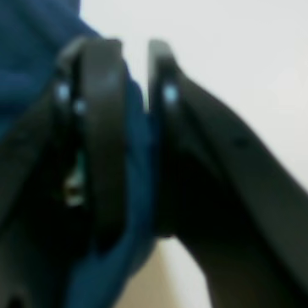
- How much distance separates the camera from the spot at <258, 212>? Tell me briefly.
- It's roughly 68 mm from the lens.
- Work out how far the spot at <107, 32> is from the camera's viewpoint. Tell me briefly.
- 163 mm or so.
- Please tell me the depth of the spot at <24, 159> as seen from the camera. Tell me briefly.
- That's 81 mm.
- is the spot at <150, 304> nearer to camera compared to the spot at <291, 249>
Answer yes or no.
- no
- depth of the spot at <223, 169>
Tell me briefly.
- Estimated at 77 mm.
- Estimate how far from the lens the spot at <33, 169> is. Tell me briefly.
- I'd say 79 mm.
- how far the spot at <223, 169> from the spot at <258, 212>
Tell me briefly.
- I'd say 11 mm.
